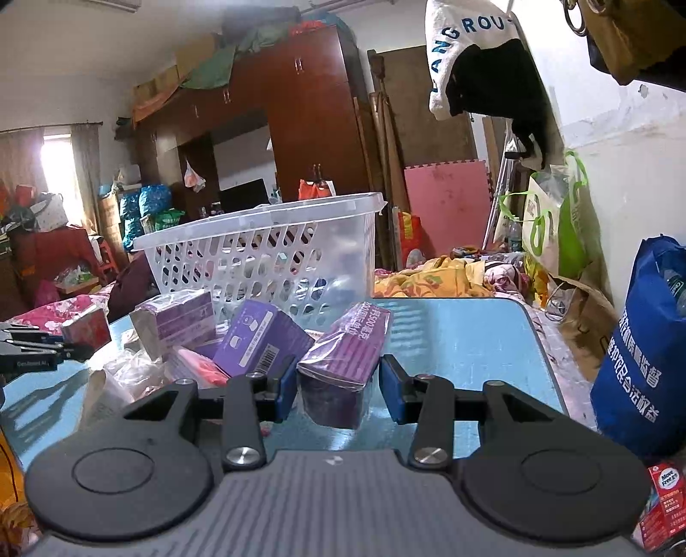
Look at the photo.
**Question:** Which one is deeper in the image, the purple box located at (262, 343) or the purple wrapped pack located at (343, 364)?
(a) the purple box
(b) the purple wrapped pack
**Answer:** a

**Question:** Tell me the distance from the viewpoint to the spot at (277, 41).
(a) 1.3 metres
(b) 2.1 metres
**Answer:** b

**Question:** How far off is the spot at (127, 125) from whoever took this picture?
(a) 1.6 metres
(b) 0.8 metres
(c) 3.0 metres
**Answer:** c

